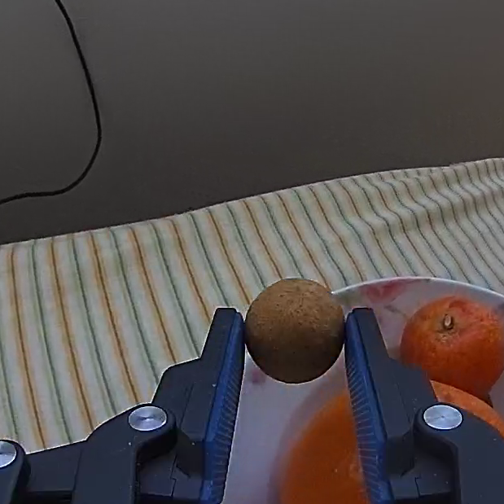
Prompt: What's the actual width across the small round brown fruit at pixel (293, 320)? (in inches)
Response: From the image, the width of the small round brown fruit at pixel (293, 320) is estimated at 0.9 inches.

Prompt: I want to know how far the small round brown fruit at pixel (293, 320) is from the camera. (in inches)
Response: The distance from the camera to the small round brown fruit at pixel (293, 320) is 4.4 inches.

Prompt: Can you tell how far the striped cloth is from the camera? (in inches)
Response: The range from the camera to the striped cloth is 6.3 inches.

